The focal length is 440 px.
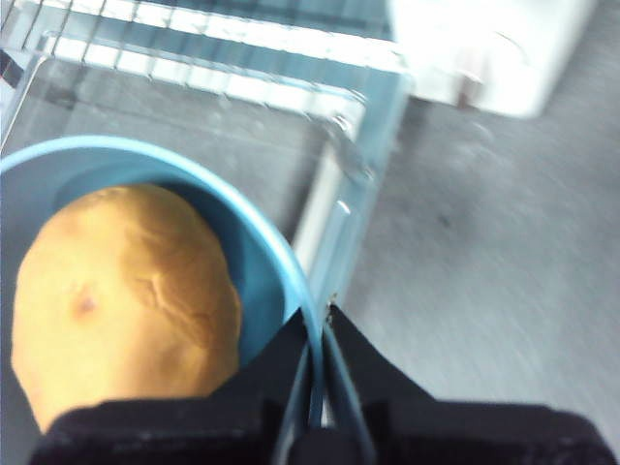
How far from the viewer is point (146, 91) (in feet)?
1.070

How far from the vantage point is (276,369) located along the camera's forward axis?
91mm

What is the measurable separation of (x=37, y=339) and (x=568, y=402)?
24.0 centimetres

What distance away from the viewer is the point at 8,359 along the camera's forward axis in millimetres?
144

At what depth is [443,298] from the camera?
25.0 cm

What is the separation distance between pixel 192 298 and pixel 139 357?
0.020m

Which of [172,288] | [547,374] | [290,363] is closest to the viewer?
[290,363]

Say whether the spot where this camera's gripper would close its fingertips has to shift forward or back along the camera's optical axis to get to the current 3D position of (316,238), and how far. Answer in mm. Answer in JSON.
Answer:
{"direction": "forward", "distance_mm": 140}

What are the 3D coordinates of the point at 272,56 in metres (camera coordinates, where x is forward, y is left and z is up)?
(0.271, 0.028, 0.108)

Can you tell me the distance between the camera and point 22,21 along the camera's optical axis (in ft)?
1.086

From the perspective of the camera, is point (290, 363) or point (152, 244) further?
point (152, 244)

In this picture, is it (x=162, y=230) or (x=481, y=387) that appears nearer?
(x=162, y=230)

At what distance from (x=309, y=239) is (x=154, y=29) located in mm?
181

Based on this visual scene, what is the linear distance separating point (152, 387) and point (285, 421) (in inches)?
2.10

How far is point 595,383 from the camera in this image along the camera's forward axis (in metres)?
0.226

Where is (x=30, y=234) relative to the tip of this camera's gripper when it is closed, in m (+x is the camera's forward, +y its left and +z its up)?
(0.009, 0.094, 0.025)

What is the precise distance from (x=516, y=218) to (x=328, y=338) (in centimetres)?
18.3

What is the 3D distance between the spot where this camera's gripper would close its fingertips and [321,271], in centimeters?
13.5

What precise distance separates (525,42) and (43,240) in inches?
7.35

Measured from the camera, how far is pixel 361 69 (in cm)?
25.8

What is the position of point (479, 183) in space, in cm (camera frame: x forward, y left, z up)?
(25.7, -9.5, 2.8)

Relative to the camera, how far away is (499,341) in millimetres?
240

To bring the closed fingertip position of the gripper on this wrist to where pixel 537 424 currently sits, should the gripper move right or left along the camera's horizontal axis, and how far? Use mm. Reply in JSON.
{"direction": "right", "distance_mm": 28}

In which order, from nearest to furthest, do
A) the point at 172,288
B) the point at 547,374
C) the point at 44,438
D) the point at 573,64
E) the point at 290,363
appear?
the point at 44,438 → the point at 290,363 → the point at 172,288 → the point at 547,374 → the point at 573,64

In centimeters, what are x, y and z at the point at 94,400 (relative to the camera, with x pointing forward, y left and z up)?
(11.3, 5.8, -4.4)

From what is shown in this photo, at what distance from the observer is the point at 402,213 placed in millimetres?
265

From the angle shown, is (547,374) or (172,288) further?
(547,374)
